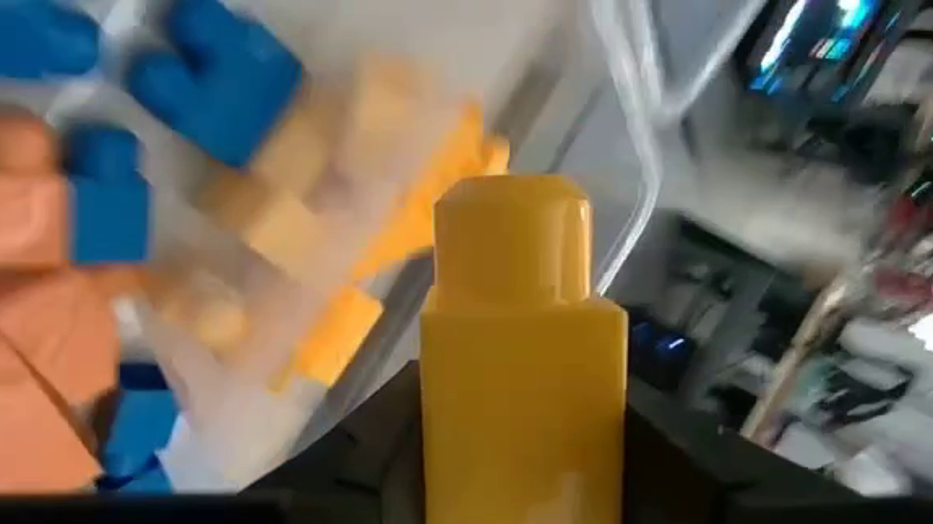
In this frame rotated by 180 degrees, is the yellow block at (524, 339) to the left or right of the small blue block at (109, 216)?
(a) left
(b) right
a
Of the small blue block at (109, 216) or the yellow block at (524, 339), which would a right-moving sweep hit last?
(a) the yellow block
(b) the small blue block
a
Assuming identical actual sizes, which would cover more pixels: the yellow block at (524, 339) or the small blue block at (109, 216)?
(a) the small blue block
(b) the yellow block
b
